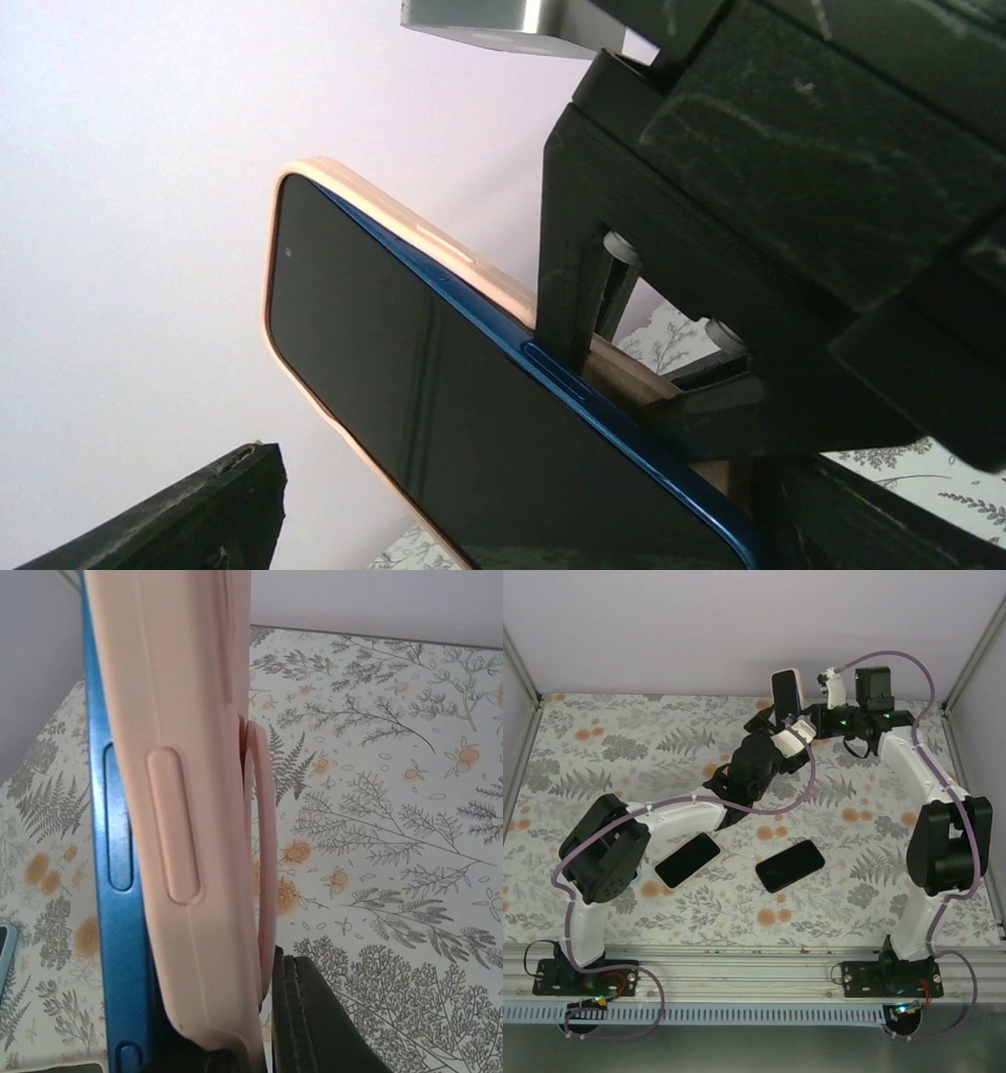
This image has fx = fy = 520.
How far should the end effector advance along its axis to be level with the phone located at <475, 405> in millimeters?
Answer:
23 millimetres ahead.
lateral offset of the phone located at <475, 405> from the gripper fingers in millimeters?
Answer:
9 millimetres to the left.
